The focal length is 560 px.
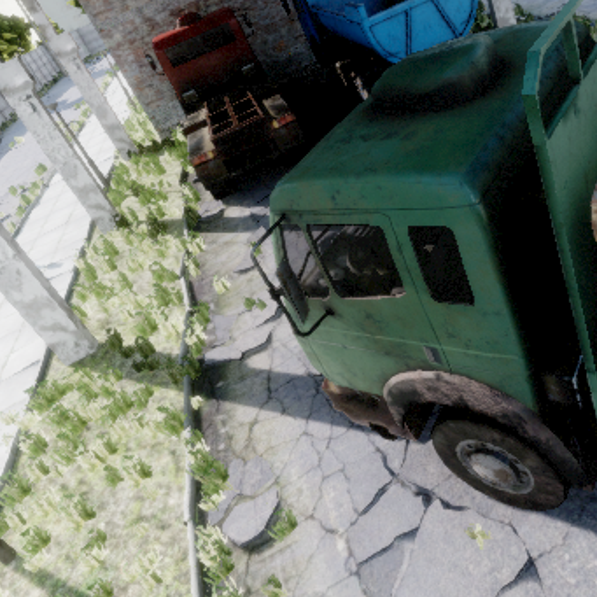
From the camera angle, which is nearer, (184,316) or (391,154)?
(391,154)

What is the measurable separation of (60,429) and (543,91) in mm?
8439

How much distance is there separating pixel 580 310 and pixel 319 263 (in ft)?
6.68

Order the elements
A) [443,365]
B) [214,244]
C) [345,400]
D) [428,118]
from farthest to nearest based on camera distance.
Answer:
[214,244], [345,400], [443,365], [428,118]

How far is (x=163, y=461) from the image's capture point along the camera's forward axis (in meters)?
8.17

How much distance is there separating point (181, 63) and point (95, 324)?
34.2 ft

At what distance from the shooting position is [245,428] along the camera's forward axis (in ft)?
26.0

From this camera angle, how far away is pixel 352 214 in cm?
379

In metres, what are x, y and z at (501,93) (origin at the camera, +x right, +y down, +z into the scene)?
(1.47, -1.49, 3.74)

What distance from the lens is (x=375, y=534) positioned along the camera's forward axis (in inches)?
231

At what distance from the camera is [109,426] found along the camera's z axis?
8883 mm

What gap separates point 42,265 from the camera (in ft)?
54.1

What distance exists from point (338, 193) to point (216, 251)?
9.07 meters

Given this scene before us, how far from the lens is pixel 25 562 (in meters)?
7.90

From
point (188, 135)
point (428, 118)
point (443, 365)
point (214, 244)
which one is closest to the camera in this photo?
point (428, 118)

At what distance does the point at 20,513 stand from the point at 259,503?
353cm

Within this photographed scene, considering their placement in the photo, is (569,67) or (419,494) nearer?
(569,67)

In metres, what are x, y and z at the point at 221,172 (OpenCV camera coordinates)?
(-1.84, -3.21, 14.01)

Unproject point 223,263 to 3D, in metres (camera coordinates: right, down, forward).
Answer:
(-1.49, -0.81, 12.01)

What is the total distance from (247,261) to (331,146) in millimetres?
7325

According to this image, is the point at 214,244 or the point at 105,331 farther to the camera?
the point at 214,244

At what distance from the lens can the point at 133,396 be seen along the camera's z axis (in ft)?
30.8

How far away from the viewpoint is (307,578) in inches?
233
